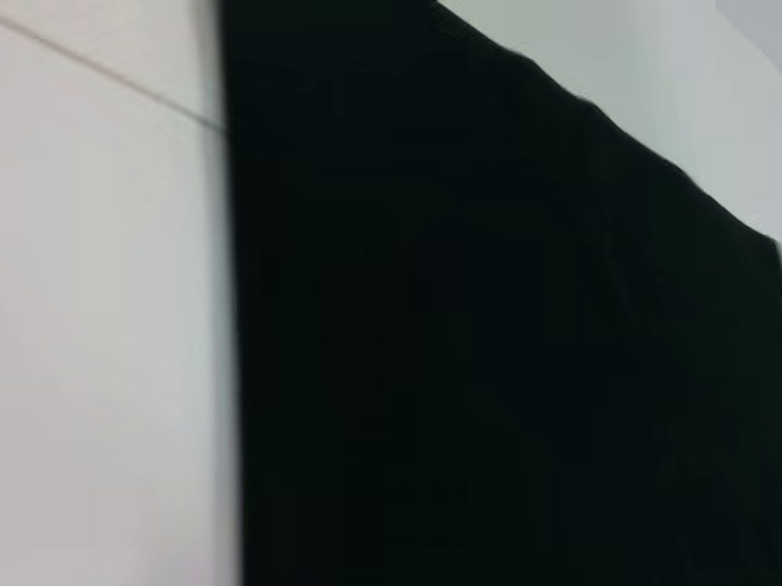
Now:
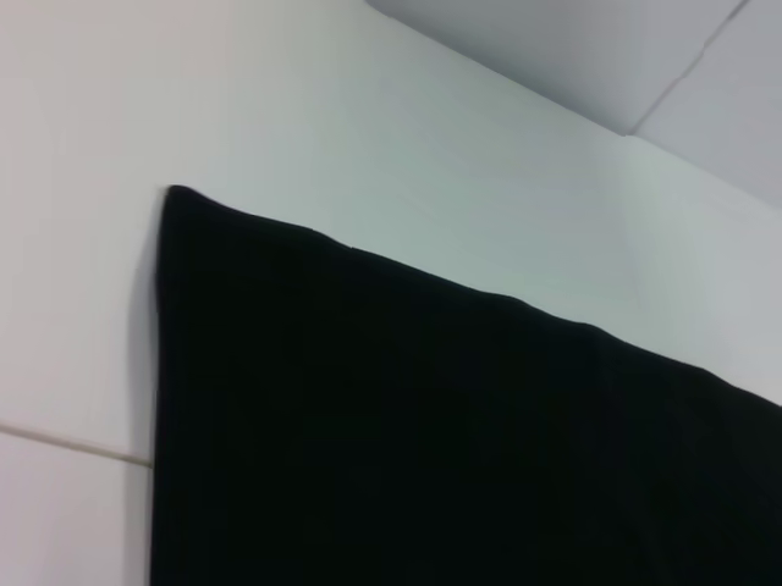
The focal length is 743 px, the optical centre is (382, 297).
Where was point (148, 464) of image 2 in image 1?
[221, 131]
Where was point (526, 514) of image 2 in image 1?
[533, 253]
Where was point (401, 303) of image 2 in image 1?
[438, 45]
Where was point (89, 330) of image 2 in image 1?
out of view
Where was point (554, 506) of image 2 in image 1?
[556, 251]
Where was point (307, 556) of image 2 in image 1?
[360, 245]
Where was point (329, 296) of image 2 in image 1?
[374, 20]
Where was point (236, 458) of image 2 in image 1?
[298, 149]
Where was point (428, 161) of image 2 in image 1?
out of view
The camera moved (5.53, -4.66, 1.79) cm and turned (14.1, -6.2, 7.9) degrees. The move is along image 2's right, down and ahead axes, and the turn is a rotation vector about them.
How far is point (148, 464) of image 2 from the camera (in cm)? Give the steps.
Match in image 1: (221, 131)
Lens distortion: small
Corrected for the turn = (221, 131) rotated by (-14.1, 6.2, -7.9) degrees = (298, 335)
Disparity in x = 298 - 148 = 150 px
Pixels from centre = 298 - 382 = -84 px
Depth = (focal length × move right - pixels from centre × move ahead) / disparity = (743 × 5.53 - (-84) × 1.79) / 150 = (4108.79 - (-150.36)) / 150 = 4259.15 / 150 = 28.4 cm
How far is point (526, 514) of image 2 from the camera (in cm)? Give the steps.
Match in image 1: (533, 253)
Lens distortion: small
Corrected for the turn = (533, 253) rotated by (-14.1, 6.2, -7.9) degrees = (627, 411)
Disparity in y = 411 - 514 = -103 px
Pixels from centre = 411 - 297 = 114 px
Depth = (focal length × move down - pixels from centre × move ahead) / disparity = (743 × (-4.66) - 114 × 1.79) / (-103) = (-3462.38 - 204.06) / (-103) = -3666.44 / (-103) = 35.6 cm
